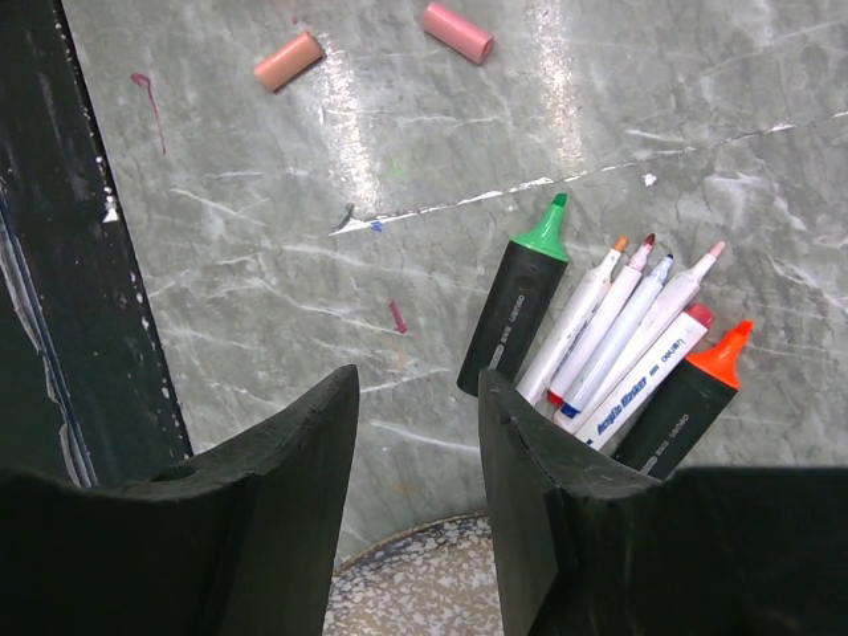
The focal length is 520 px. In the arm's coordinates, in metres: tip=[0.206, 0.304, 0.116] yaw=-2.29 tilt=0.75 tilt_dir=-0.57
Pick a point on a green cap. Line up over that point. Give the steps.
Green cap: at (543, 239)
Where the gripper would land: (454, 323)
Offset right in the image: about 0.040 m
Offset up in the image: about 0.041 m
Image right, in the arm's axes = (cos(yaw), sin(yaw)) = (cos(-2.29), sin(-2.29)) = (-0.659, -0.752)
Image up, in the arm's axes = (-sin(yaw), cos(yaw)) = (0.752, -0.659)
Move = offset right * image right + offset up * image up = 0.040 * (-0.659, -0.752) + 0.041 * (0.752, -0.659) = (0.004, -0.057) m
Target = tip + move = (0.206, 0.304) + (0.004, -0.057) = (0.210, 0.247) m
Length of the move = sqrt(0.004^2 + (-0.057)^2) = 0.057 m
Lined up already (within 0.02 m)? 0.057 >= 0.02, so no
